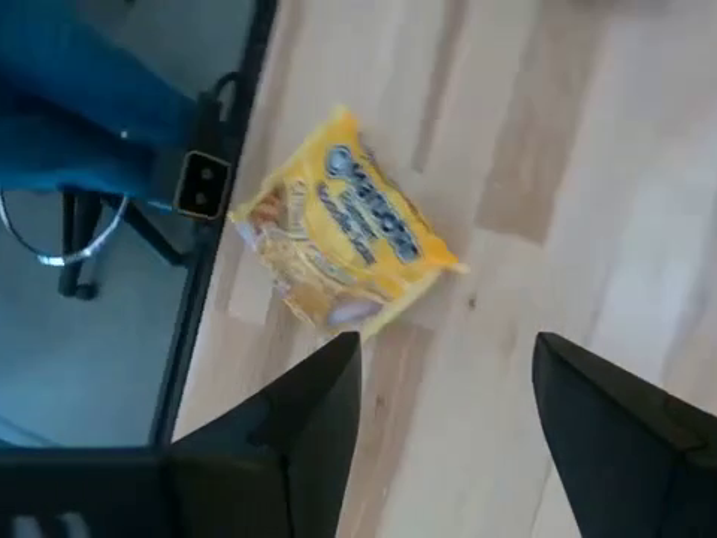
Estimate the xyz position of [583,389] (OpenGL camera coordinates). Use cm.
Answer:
(3.7, -2.0, -7.6)

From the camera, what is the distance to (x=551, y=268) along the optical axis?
0.976 feet

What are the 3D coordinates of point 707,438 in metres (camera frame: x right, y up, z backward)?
(0.044, -0.022, -0.057)

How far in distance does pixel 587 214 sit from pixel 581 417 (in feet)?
0.803

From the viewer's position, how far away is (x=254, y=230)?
336 mm

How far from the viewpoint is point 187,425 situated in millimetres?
398

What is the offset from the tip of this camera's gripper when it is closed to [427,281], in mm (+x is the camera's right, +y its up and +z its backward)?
(23, 11, -197)

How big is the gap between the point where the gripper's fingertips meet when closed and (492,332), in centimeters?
21.6

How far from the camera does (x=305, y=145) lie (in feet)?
1.084

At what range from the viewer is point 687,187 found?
0.269 metres

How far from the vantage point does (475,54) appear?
0.316m

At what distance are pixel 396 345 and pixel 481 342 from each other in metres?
0.059

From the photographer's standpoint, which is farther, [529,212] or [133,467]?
[529,212]

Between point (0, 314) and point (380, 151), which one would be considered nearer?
point (380, 151)

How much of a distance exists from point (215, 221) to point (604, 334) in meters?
0.286

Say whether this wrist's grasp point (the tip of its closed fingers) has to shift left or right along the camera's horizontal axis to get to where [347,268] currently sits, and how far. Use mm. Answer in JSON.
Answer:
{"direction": "left", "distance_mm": 28}

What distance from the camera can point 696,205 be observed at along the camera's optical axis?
0.267 m

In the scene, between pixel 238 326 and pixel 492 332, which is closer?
pixel 492 332

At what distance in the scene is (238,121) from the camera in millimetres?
374

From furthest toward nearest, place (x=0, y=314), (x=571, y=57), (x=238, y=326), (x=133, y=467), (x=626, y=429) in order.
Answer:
1. (x=0, y=314)
2. (x=238, y=326)
3. (x=571, y=57)
4. (x=626, y=429)
5. (x=133, y=467)

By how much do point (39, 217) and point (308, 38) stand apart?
1401 millimetres

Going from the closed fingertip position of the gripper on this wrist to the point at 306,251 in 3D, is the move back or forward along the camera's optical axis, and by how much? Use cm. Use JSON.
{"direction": "forward", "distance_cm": 20.5}

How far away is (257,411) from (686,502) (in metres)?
0.056

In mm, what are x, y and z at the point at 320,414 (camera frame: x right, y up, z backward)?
(-5, -21, -72)

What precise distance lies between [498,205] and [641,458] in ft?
0.867

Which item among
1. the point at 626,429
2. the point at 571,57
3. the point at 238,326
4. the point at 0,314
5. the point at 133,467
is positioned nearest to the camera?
the point at 133,467

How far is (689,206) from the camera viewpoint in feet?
0.882
